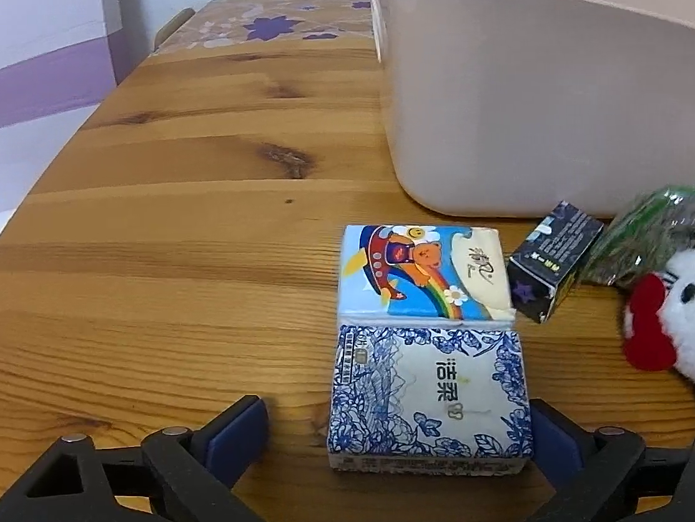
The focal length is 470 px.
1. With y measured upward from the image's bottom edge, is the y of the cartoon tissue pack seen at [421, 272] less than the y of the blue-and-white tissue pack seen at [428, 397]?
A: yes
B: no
B
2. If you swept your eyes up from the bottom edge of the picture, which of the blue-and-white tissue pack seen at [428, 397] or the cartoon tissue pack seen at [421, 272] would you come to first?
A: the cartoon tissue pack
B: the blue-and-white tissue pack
B
